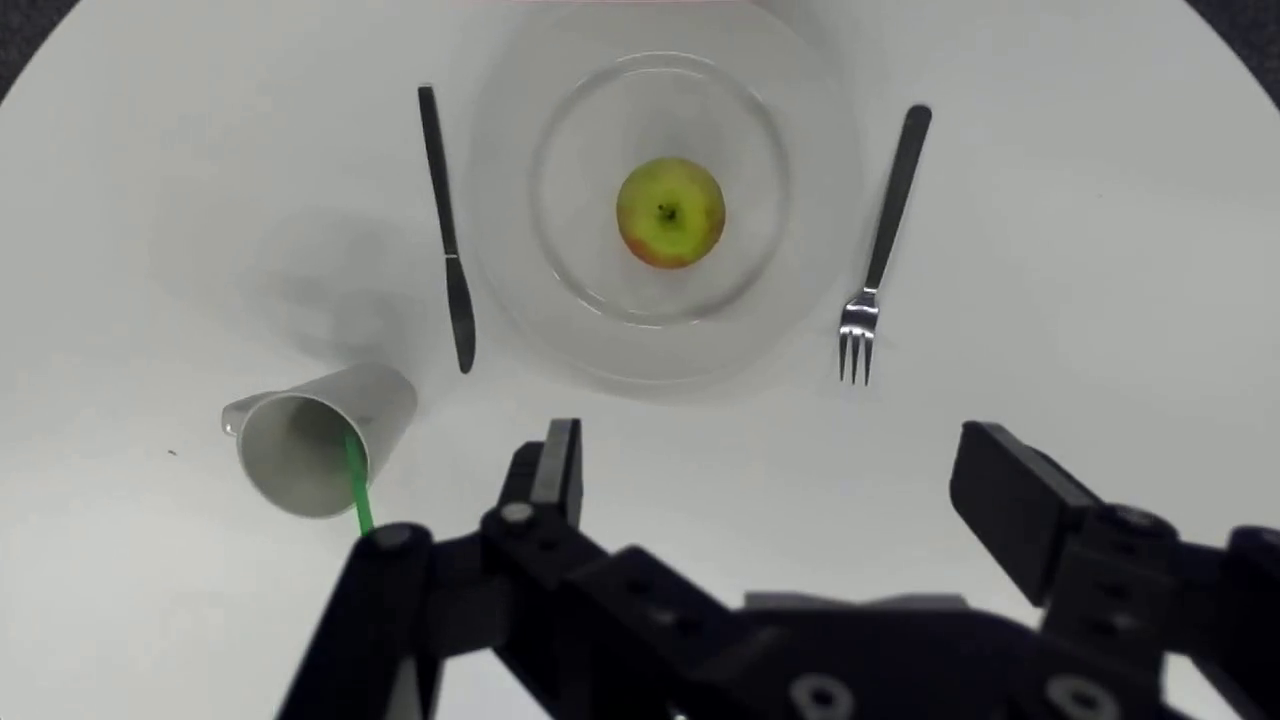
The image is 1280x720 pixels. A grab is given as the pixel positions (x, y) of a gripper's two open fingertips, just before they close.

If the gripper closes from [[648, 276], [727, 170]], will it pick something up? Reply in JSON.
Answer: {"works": true}

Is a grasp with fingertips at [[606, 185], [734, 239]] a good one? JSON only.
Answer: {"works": true}

